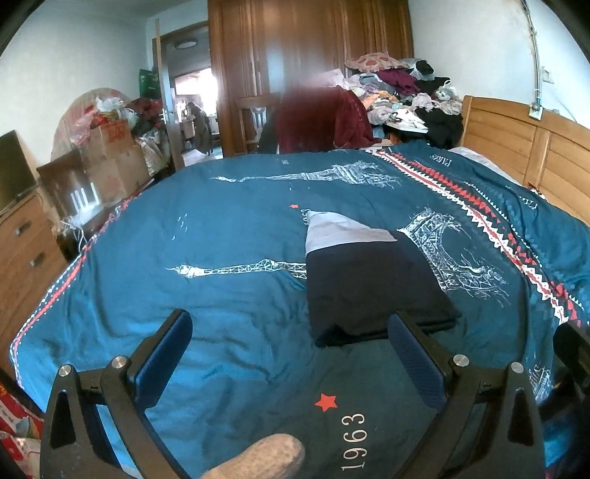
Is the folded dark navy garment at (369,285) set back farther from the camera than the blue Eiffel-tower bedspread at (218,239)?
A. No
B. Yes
A. No
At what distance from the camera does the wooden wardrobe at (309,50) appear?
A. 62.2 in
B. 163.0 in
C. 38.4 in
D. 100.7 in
A. 62.2 in
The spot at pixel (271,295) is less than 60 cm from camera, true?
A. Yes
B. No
A. Yes
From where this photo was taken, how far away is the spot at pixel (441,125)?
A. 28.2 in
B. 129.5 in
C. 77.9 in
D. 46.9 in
D. 46.9 in
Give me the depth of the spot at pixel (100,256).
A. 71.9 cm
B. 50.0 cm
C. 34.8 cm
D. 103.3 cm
B. 50.0 cm
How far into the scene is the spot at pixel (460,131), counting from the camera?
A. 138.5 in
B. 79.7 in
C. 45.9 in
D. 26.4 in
C. 45.9 in
